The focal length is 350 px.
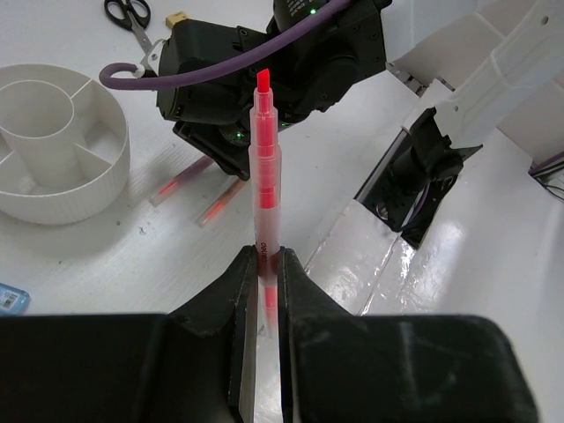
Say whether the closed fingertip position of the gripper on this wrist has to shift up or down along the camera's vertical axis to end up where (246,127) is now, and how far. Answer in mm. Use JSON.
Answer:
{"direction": "up", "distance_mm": 96}

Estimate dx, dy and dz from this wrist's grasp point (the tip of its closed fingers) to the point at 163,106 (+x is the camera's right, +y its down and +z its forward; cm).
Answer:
(-8.7, -10.1, 11.5)

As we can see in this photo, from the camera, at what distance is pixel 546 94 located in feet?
2.07

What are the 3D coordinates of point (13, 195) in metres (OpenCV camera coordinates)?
(-0.228, -0.018, 0.287)

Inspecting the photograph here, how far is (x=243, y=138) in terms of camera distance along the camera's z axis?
0.33 metres

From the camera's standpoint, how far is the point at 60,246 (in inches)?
14.41

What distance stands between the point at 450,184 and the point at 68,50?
0.62m

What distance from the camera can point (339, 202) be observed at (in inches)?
20.28

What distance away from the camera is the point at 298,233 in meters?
0.47

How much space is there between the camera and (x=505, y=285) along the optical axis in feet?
1.85

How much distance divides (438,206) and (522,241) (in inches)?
7.28

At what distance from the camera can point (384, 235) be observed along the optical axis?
20.38 inches

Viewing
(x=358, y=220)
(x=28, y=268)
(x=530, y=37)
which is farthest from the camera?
(x=358, y=220)

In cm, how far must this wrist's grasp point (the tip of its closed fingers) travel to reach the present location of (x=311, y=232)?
33.3

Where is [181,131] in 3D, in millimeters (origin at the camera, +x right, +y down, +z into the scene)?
(-103, -85, 343)

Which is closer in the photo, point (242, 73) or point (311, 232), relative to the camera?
point (242, 73)

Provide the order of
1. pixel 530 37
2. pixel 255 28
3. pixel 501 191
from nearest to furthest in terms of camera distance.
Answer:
1. pixel 530 37
2. pixel 255 28
3. pixel 501 191

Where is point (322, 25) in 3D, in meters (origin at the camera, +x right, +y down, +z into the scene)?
(0.024, -0.123, 0.220)

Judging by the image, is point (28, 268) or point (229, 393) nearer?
point (229, 393)

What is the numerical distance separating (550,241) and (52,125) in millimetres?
803

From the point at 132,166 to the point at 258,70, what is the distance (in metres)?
0.25

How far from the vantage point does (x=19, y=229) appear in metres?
0.36

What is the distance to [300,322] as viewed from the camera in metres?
0.04

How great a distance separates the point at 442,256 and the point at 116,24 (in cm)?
60.6

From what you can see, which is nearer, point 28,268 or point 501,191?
point 28,268

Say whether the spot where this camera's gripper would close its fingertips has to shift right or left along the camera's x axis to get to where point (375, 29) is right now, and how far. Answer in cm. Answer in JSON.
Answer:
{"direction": "right", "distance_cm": 6.4}

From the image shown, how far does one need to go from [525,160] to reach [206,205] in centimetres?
67.1
